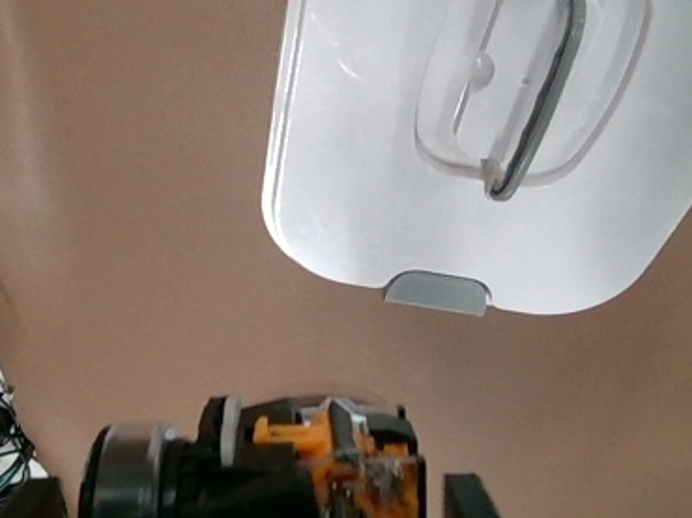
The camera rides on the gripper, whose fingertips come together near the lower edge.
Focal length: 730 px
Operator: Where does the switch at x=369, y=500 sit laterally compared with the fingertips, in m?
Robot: Looks like 0.025 metres to the right.
